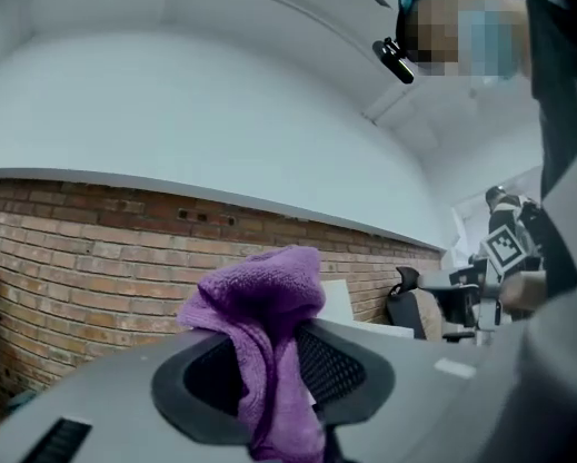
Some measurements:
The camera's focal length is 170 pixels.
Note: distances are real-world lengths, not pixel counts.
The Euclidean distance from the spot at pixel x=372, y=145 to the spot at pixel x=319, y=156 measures 88.4 centimeters.
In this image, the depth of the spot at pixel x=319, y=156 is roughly 88.6 centimeters.
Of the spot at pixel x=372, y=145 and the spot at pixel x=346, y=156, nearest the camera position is the spot at pixel x=346, y=156.
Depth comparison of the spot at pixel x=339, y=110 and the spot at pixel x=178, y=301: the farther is the spot at pixel x=339, y=110.
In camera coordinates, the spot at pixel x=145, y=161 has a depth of 41.7 centimeters.
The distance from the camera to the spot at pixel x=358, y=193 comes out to 98.3 centimeters.
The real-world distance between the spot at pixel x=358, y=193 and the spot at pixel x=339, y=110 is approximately 86.5 centimeters.
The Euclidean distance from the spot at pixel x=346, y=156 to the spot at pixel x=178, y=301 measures 119.9 centimeters.
